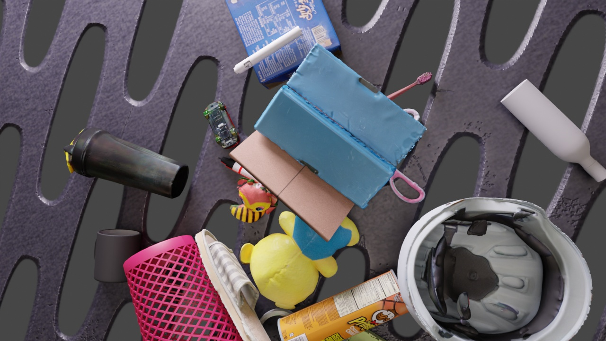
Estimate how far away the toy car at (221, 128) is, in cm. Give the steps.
Edges: (212, 102), (232, 147)
Physical size parallel to the image plane ≈ 9.2 cm
Size in the image = √((232 - 212)² + (147 - 102)²) = 49 px
Focal length ≈ 430 px
Distance = focal length × physical size / size in the image = 430 × 9.2 / 49 = 80.7 cm
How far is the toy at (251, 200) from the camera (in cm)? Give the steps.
Edges: (237, 188), (277, 200)
Physical size parallel to the image plane ≈ 7.6 cm
Size in the image = √((277 - 237)² + (200 - 188)²) = 42 px
Distance = focal length × physical size / size in the image = 430 × 7.6 / 42 = 77.8 cm
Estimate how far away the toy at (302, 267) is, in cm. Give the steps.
Edges: (260, 293), (350, 218)
Physical size parallel to the image plane ≈ 20.4 cm
Size in the image = √((350 - 260)² + (293 - 218)²) = 117 px
Distance = focal length × physical size / size in the image = 430 × 20.4 / 117 = 75.0 cm
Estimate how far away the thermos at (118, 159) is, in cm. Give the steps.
Edges: (64, 147), (186, 183)
Physical size parallel to the image plane ≈ 23.9 cm
Size in the image = √((186 - 64)² + (183 - 147)²) = 127 px
Distance = focal length × physical size / size in the image = 430 × 23.9 / 127 = 80.9 cm
